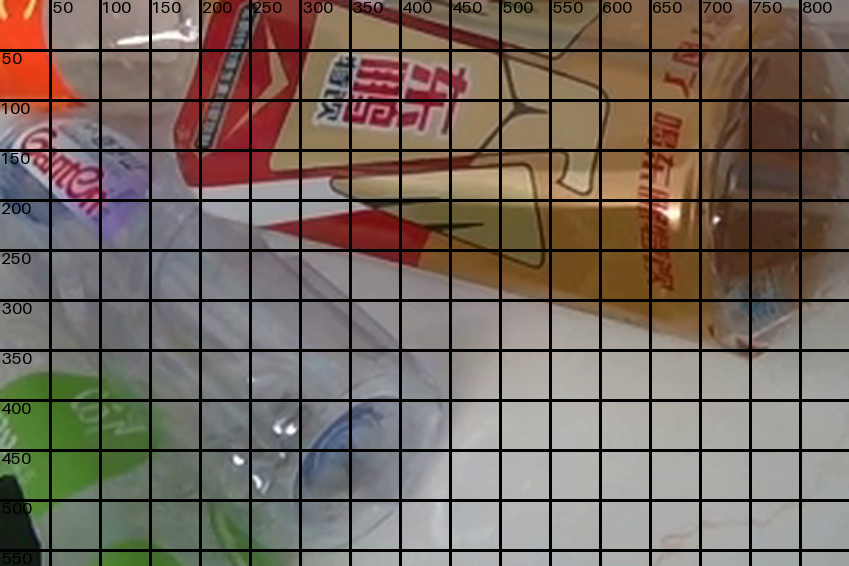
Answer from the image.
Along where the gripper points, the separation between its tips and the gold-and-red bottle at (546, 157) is 0.09 metres.
